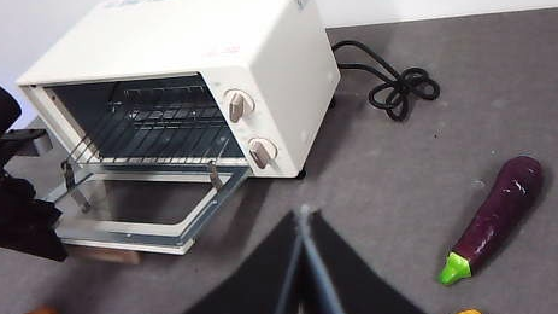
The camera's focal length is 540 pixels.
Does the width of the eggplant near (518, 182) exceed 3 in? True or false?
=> False.
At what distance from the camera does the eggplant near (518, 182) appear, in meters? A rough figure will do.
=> Approx. 0.55 m.
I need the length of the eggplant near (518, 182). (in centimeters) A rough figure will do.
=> Approx. 15 cm.
